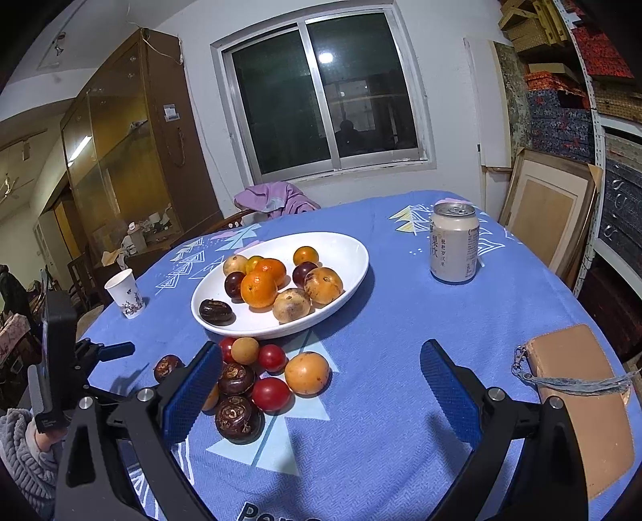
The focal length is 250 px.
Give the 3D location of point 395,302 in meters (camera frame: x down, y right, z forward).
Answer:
(0.034, 0.086, 0.281)

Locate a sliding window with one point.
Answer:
[321, 100]

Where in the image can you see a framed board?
(545, 215)

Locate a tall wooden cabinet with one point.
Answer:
(120, 160)

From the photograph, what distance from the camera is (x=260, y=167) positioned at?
1523mm

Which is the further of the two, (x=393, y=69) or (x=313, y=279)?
(x=393, y=69)

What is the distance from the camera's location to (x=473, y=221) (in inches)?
9.53

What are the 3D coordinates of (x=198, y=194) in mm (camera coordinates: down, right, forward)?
(-482, -753, 1310)

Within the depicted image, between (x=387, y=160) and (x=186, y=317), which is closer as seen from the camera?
(x=186, y=317)

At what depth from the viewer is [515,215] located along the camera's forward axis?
1029 millimetres

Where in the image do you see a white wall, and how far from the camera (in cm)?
(450, 80), 91.1 cm

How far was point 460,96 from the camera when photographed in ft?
3.106

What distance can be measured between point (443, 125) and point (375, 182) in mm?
539

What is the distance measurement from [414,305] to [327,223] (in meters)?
0.330

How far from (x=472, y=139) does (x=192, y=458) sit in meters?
1.624

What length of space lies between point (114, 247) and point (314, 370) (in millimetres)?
2052

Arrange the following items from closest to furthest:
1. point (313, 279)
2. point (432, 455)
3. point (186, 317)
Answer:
point (432, 455) → point (313, 279) → point (186, 317)

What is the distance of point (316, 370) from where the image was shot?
19.3cm

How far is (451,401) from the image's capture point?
76mm

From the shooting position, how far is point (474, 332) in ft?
0.678

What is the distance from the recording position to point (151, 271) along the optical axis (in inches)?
22.92

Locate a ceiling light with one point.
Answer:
(325, 57)
